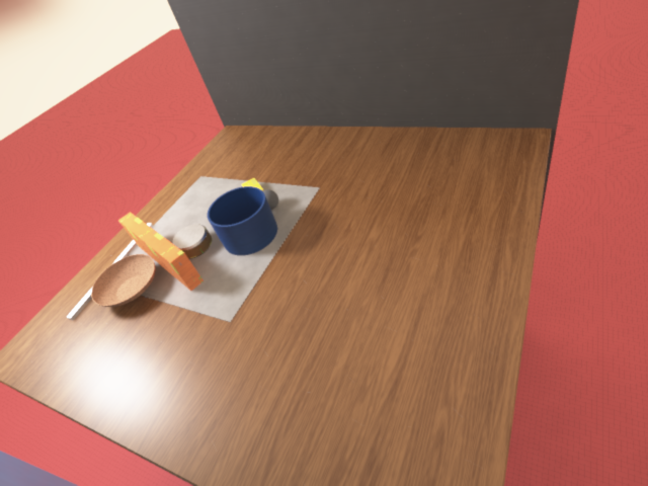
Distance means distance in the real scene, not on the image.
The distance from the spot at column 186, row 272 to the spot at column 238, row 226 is 13.9cm.
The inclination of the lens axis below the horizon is 43 degrees.
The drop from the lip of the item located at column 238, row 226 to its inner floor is 8.5cm.
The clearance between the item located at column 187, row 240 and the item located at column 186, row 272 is 0.7cm.
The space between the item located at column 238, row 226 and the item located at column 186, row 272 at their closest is 8.2cm.
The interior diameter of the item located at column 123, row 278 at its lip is 13.8cm.
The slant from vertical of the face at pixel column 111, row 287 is 59 degrees.
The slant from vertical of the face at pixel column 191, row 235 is 90 degrees.
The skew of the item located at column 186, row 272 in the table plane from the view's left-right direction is 43 degrees.
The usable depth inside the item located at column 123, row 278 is 3.2cm.
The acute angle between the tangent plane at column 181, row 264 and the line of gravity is 0 degrees.
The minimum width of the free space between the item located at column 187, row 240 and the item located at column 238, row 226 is 2.8cm.
